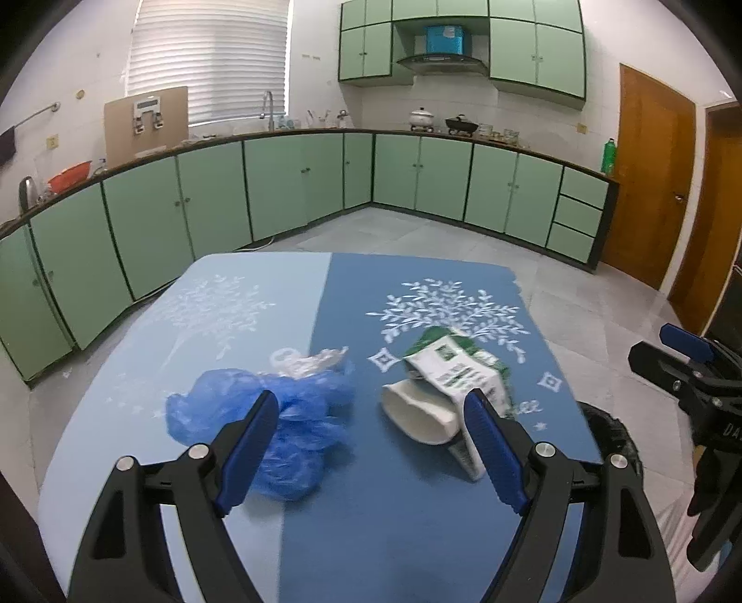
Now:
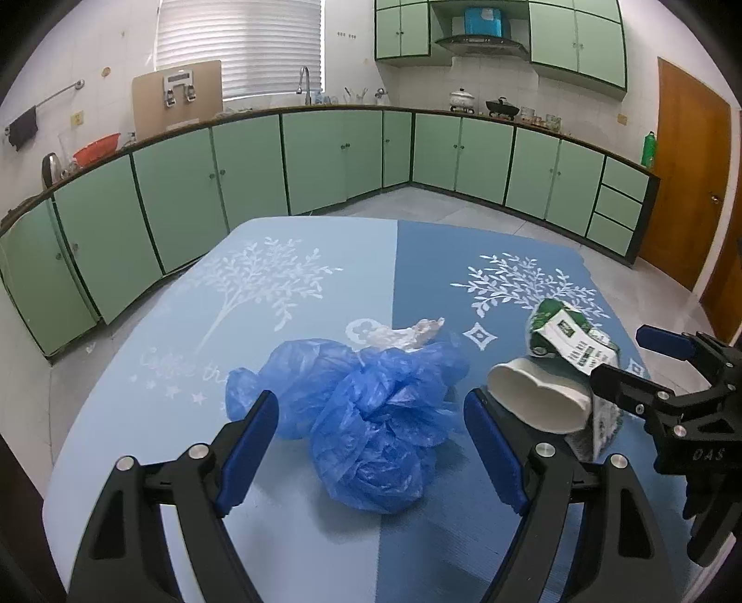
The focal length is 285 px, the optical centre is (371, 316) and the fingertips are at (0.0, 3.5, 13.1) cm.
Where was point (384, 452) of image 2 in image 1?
[277, 453]
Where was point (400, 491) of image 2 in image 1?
[292, 482]
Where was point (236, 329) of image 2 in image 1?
[187, 359]
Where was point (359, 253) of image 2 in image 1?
[291, 288]
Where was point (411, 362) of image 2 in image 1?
[295, 387]
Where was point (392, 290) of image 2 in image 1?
[313, 322]
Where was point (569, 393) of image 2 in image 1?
[434, 410]
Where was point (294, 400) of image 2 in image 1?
[221, 414]
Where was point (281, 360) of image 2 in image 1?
[206, 386]
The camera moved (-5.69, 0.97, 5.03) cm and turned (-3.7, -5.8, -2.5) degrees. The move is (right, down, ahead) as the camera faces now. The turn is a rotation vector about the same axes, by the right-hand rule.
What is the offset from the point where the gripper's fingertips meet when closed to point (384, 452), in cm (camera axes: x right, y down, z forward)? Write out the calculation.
Match in image 1: (277, 453)
Lens distortion: too large to triangulate
Estimated depth ~ 11.5 cm
Right of the camera ~ 0.6 cm
Down from the camera ~ 6.0 cm
Offset = (right, down, depth) - fingertips = (0.6, 6.0, 11.5) - (0.0, 3.5, 13.1) = (0.6, 2.5, -1.6) cm
Between the fingers? no
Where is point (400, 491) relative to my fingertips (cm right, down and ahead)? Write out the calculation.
Match in image 1: (292, 482)
Lens distortion: too large to triangulate
Estimated depth ~ 11.6 cm
Right of the camera ~ 1.4 cm
Down from the camera ~ 8.3 cm
Offset = (right, down, depth) - fingertips = (1.4, 8.3, 11.6) - (0.0, 3.5, 13.1) = (1.4, 4.8, -1.5) cm
Between the fingers? no
